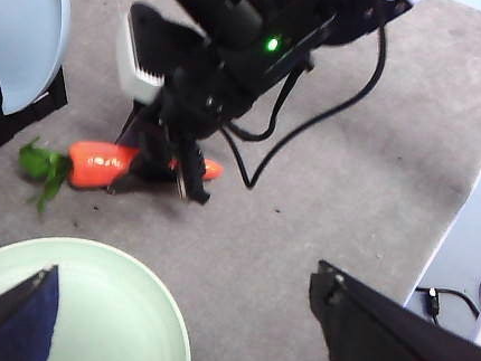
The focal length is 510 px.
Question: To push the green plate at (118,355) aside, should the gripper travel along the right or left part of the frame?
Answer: left

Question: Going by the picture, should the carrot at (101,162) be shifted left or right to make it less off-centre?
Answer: right

